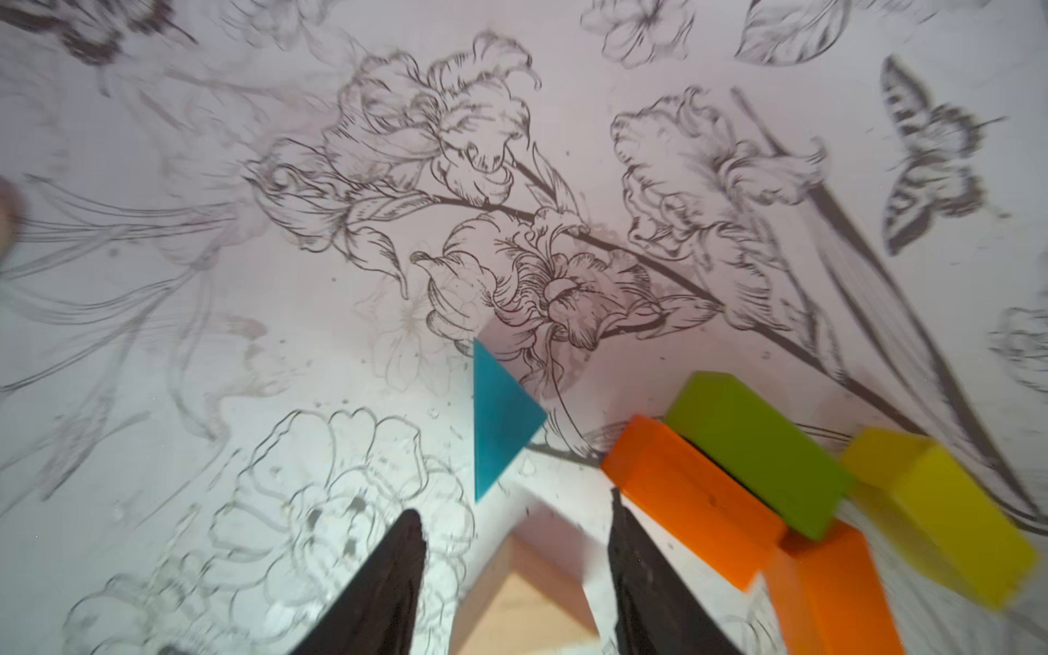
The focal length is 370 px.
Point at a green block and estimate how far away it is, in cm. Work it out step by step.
Position in the image: (754, 447)
Opposite edges: (736, 480), (787, 419)
Size in pixels = √((787 - 736)² + (480 - 419)²) = 80 px
Physical size ≈ 3.1 cm
Depth = focal length · physical size / size in pixels = 370 · 3.1 / 80 = 14.3 cm
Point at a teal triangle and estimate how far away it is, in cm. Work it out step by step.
Position in the image: (502, 422)
Opposite edges: (474, 421), (545, 420)
Size in pixels = √((545 - 474)² + (421 - 420)²) = 71 px
Physical size ≈ 2.7 cm
Depth = focal length · physical size / size in pixels = 370 · 2.7 / 71 = 14.1 cm
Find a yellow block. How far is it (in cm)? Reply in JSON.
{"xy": [942, 511], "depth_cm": 15.1}
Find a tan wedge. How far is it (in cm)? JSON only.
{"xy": [522, 601], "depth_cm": 13.8}
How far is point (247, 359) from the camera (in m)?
0.164
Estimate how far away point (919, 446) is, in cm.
15.4
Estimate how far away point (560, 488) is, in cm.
16.7
